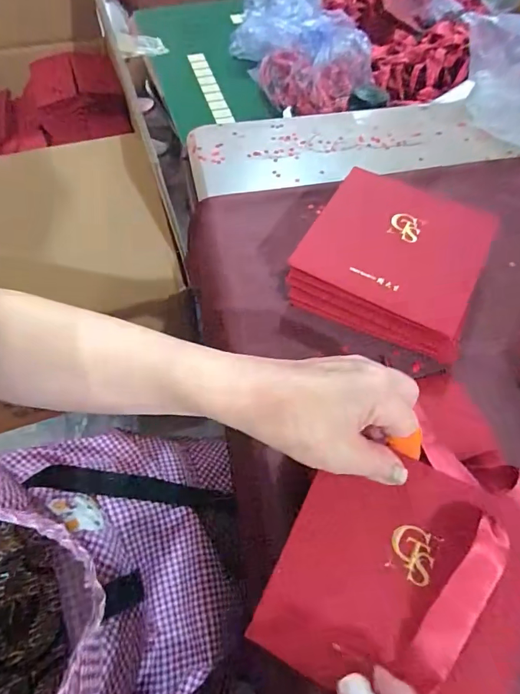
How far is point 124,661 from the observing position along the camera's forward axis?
13.97 inches

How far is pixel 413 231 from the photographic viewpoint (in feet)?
1.202

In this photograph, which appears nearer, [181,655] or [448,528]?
[448,528]

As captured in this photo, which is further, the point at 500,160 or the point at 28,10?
the point at 28,10

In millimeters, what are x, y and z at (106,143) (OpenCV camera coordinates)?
(-166, -219, 463)

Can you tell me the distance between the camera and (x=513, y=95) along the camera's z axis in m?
0.481

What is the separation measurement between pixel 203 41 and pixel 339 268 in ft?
3.746

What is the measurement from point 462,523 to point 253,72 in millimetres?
1064

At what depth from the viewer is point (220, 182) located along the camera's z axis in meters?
0.465

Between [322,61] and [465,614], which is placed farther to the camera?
[322,61]

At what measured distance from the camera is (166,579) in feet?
1.458

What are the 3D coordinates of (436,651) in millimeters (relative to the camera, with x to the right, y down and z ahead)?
(96, 165, 233)

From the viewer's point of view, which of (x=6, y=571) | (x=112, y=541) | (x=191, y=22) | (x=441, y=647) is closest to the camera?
(x=441, y=647)

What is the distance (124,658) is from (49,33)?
998 mm

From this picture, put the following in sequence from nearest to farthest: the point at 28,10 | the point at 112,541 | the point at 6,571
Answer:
the point at 6,571 → the point at 112,541 → the point at 28,10

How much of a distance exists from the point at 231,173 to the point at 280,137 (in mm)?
78

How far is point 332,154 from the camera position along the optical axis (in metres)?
0.484

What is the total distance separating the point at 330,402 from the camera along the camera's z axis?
0.761 ft

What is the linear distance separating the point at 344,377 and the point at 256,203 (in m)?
0.258

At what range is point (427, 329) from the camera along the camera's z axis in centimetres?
33.0

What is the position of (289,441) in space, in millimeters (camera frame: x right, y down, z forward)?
(16, 51, 232)

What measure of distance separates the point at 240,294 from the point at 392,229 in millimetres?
142

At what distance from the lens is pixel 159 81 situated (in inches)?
41.91
